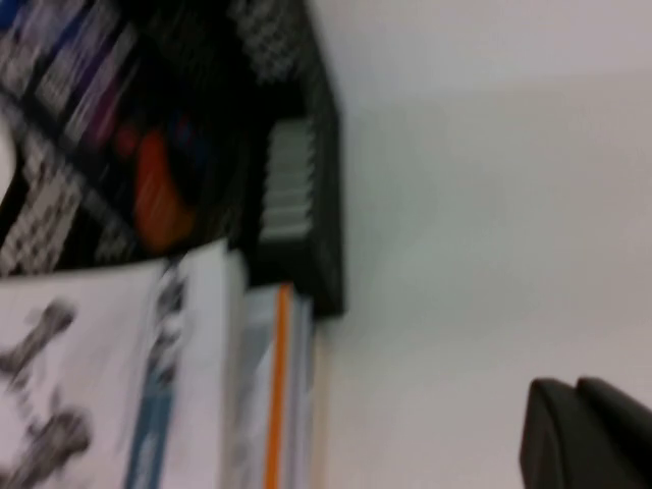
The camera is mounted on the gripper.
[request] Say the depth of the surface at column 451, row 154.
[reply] The surface at column 451, row 154 has a depth from the camera of 55.4cm.
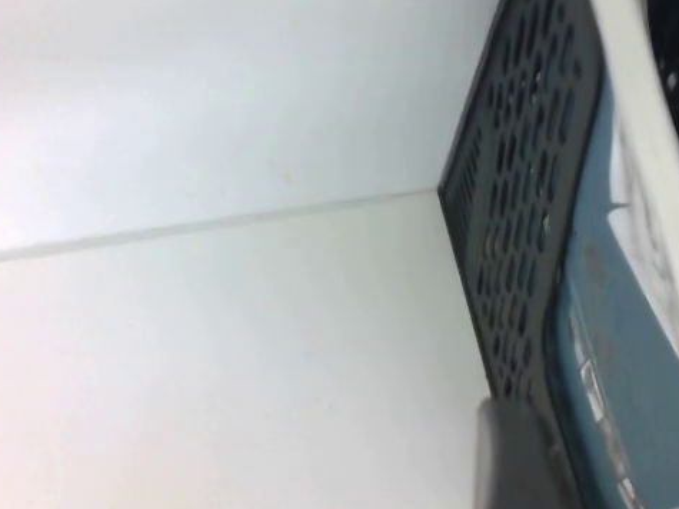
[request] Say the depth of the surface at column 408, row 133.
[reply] The surface at column 408, row 133 has a depth from the camera of 51.1cm.
